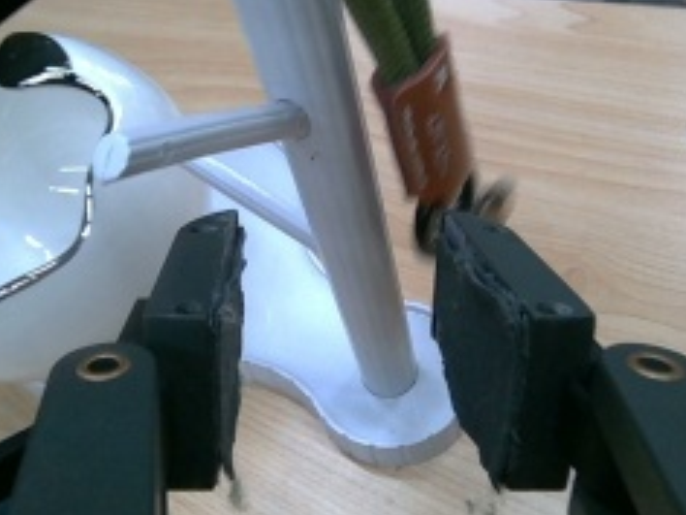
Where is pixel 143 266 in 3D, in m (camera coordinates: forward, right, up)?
(0.206, -0.066, -0.003)

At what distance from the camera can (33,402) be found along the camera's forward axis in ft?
0.867

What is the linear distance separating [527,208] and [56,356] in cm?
19.6

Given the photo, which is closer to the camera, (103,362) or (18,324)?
(103,362)

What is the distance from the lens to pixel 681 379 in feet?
0.226

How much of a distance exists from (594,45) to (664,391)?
0.313 metres

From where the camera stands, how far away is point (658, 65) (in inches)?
12.48

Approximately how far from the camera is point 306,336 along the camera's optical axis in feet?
0.795

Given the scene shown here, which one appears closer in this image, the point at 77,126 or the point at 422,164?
the point at 422,164

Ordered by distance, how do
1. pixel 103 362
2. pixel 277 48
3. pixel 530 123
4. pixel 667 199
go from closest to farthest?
pixel 103 362 → pixel 277 48 → pixel 667 199 → pixel 530 123

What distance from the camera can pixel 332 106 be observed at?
4.99 inches

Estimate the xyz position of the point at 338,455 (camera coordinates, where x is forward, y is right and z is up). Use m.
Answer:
(0.225, -0.002, -0.069)

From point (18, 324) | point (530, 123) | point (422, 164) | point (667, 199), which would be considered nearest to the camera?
point (422, 164)

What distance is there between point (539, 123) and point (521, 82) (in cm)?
3.4

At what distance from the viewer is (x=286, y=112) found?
121 millimetres

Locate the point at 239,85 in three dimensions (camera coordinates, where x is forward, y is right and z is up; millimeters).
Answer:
(380, -64, 105)

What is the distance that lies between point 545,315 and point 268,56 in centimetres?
7.3

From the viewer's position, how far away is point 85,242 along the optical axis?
18.7 centimetres

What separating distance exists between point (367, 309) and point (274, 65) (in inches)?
3.34

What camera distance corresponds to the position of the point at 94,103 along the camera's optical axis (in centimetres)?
24.8

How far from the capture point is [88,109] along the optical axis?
25.1 centimetres

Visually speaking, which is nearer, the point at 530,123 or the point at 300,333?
the point at 300,333

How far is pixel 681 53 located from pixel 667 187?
0.301ft
